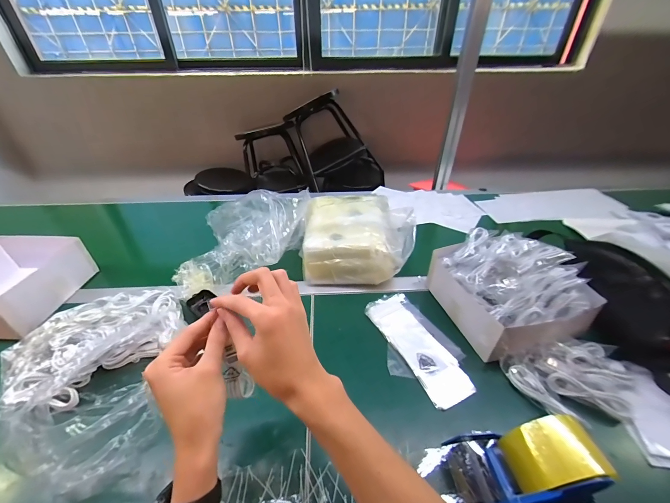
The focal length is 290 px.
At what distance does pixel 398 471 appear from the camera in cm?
27.1

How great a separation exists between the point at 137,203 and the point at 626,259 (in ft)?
8.772

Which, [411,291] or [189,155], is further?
[189,155]

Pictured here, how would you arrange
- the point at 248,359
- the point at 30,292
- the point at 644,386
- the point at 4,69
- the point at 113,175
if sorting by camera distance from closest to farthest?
the point at 248,359 < the point at 644,386 < the point at 30,292 < the point at 4,69 < the point at 113,175

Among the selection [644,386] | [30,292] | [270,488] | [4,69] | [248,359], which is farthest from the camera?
[4,69]

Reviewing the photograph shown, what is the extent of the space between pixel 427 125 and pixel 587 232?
2.806ft

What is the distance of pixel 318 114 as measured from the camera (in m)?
1.559

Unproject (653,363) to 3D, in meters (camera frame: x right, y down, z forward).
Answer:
(0.528, 0.185, 0.484)

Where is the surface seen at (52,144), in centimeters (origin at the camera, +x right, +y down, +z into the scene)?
(-181.1, -68.8, 186.7)

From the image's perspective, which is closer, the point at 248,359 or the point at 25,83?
the point at 248,359

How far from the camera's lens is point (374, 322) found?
21.58 inches

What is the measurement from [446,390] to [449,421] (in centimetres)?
4.4

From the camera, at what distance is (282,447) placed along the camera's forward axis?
0.393m

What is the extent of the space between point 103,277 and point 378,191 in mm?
2017

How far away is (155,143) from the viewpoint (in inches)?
82.36

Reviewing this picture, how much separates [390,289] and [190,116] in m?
2.062

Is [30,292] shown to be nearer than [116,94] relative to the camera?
Yes

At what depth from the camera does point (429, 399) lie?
0.435 metres

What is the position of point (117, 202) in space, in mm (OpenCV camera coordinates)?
(-1622, -365, 2175)

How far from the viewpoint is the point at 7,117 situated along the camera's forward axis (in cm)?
170.2

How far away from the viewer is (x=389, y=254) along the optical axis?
57.4 centimetres

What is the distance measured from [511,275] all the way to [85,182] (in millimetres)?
2651

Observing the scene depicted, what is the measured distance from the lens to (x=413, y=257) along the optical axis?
966 millimetres
